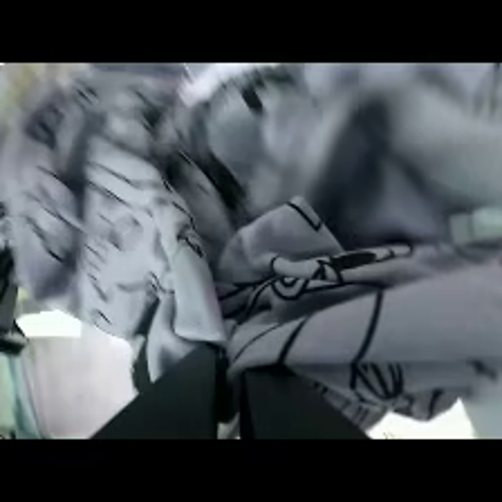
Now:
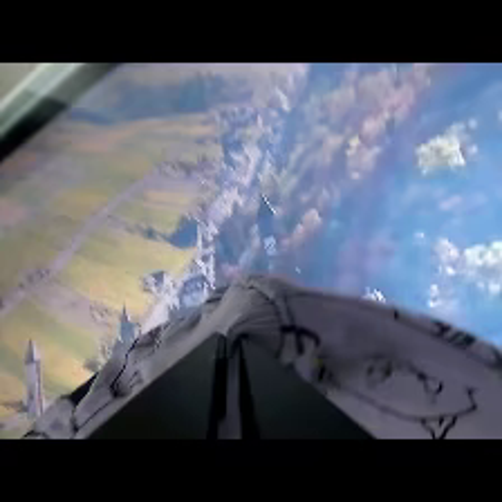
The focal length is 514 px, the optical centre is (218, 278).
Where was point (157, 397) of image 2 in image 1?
on the gripper
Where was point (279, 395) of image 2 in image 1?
on the gripper
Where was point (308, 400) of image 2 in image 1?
on the gripper
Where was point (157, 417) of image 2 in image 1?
on the gripper
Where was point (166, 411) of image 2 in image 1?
on the gripper
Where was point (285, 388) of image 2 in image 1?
on the gripper
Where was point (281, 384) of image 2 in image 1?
on the gripper
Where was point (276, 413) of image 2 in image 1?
on the gripper
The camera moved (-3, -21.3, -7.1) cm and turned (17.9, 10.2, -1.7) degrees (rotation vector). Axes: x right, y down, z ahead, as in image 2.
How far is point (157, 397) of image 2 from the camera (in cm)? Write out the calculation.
Same point in image 1: it moves with the camera, so can't triangulate
Depth by eye ≈ 11.3 cm
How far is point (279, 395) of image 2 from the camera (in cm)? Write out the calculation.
Same point in image 1: it moves with the camera, so can't triangulate
Depth by eye ≈ 11.5 cm
